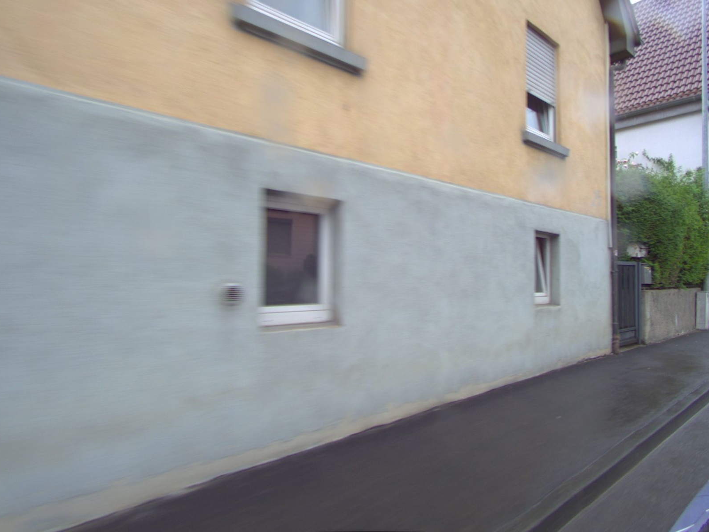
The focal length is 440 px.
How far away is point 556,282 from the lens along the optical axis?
5.77 metres

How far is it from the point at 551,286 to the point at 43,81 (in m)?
5.62

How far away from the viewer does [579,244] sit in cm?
603

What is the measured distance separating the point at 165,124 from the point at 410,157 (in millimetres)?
2118

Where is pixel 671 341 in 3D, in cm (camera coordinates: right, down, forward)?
(584, 133, 792)

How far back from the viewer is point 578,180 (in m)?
6.17

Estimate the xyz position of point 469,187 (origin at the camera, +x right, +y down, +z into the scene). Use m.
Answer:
(1.19, -0.78, 4.48)

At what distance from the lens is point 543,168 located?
17.9 ft

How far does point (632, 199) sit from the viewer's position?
7994 mm

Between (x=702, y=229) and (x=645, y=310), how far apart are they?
3.22 m

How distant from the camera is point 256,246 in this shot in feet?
9.69

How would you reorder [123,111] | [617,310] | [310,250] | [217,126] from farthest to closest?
1. [617,310]
2. [310,250]
3. [217,126]
4. [123,111]

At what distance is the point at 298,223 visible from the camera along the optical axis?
3.36 metres

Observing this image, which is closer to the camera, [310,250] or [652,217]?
[310,250]

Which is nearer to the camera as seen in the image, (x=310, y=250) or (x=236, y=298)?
(x=236, y=298)

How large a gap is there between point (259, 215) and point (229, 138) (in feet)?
1.66

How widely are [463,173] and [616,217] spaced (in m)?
5.21

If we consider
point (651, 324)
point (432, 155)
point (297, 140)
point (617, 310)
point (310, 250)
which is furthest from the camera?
point (651, 324)

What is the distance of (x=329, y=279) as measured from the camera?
3.55m

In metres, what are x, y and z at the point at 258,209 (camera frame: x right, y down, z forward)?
(-0.65, -0.36, 2.98)

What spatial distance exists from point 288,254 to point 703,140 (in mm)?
12106

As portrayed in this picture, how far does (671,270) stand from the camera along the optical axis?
326 inches

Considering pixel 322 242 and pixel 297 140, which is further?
pixel 322 242
